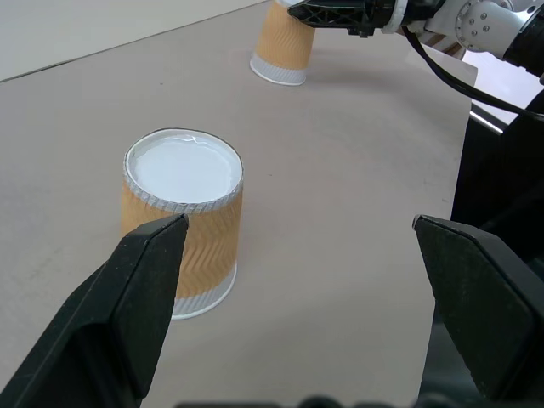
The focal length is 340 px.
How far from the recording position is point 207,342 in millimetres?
184

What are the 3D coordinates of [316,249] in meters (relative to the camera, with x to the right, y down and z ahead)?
(0.030, 0.033, 0.249)

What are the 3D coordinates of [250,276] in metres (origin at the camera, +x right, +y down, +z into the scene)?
(-0.017, 0.046, 0.219)

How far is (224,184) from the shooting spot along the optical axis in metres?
0.152

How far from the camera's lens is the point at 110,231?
0.217m

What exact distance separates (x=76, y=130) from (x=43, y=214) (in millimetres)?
89

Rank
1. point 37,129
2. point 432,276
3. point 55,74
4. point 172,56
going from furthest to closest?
point 172,56 > point 55,74 > point 37,129 > point 432,276

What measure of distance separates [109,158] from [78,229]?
2.72 inches

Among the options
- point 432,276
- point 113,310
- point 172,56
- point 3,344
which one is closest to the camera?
point 113,310

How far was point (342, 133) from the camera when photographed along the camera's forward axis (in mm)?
368

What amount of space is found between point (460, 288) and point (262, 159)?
0.780 ft

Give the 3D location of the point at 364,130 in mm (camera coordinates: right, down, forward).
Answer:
(100, -85, 383)

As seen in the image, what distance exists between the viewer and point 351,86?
0.455m

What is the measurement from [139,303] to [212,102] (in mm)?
306

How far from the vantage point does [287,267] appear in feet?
0.760

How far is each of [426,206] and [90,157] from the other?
11.48 inches

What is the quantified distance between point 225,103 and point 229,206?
22.4 cm

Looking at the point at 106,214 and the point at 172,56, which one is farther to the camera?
the point at 172,56

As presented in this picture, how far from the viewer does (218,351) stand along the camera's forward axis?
0.182 meters

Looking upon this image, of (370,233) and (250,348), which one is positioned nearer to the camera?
(250,348)

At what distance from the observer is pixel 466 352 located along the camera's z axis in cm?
7.7

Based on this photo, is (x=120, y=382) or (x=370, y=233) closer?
(x=120, y=382)

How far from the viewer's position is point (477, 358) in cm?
7.4
